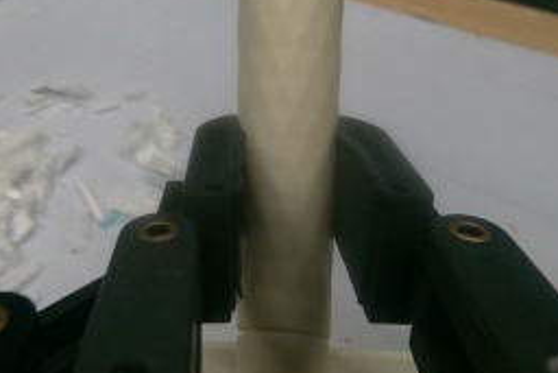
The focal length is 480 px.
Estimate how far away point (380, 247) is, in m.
0.08
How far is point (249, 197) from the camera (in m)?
0.10
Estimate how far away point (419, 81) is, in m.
0.33
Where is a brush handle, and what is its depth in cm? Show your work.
Location: (288, 101)
Edges: (245, 136), (334, 136)
Size in the image = 334 - 245 = 89 px
Real size ≈ 1.8 cm
Depth = focal length · real size / size in the image = 480 · 1.8 / 89 = 9.7 cm
